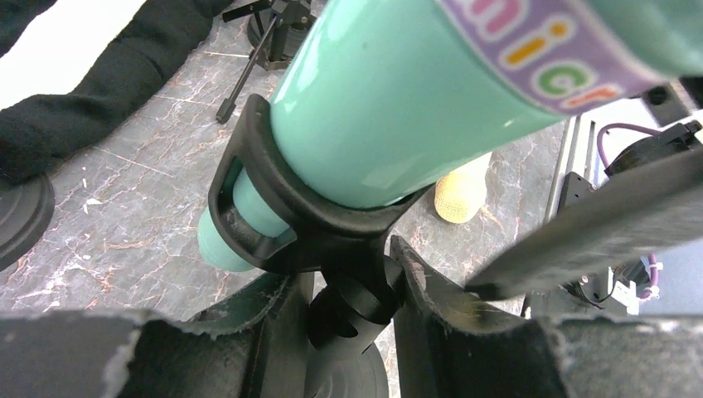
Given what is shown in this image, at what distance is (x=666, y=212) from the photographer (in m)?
0.061

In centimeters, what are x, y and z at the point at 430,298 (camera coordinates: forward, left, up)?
(8.4, -1.7, -2.3)

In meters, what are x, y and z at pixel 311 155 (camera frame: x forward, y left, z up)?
(0.076, 0.010, 0.009)

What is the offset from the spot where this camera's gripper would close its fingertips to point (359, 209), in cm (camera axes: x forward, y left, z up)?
(-6.1, -0.2, 1.6)

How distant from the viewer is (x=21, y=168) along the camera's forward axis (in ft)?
0.700

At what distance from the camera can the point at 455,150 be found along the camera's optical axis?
6.9cm

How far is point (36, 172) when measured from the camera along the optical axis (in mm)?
224

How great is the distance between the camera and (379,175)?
0.247ft

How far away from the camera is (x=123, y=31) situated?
0.302 metres

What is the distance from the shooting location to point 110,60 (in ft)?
0.934

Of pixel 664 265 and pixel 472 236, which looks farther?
pixel 664 265

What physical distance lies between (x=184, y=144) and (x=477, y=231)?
0.293 m

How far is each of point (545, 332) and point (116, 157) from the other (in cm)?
31.8

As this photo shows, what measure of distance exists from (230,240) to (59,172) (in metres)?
0.237

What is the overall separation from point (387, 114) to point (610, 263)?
0.165 ft

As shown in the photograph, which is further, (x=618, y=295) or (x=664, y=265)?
(x=664, y=265)

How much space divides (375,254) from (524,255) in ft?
0.133

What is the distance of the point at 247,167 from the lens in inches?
3.18

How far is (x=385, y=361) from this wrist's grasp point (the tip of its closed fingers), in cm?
15.4

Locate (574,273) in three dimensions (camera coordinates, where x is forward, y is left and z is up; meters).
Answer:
(0.069, -0.042, -0.014)

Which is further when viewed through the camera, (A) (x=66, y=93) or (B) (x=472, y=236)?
(B) (x=472, y=236)

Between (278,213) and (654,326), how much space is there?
67mm

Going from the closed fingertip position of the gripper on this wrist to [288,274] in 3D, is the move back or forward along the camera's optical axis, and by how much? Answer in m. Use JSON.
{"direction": "back", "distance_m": 0.049}

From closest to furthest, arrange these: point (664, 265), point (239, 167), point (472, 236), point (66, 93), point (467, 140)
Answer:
point (467, 140) < point (239, 167) < point (66, 93) < point (472, 236) < point (664, 265)

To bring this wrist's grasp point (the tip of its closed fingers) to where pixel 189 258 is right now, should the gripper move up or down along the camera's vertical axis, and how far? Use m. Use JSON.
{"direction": "down", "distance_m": 0.023}

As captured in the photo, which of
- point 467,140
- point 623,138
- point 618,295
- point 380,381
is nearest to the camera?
point 467,140

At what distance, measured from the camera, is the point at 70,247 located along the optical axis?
0.752ft
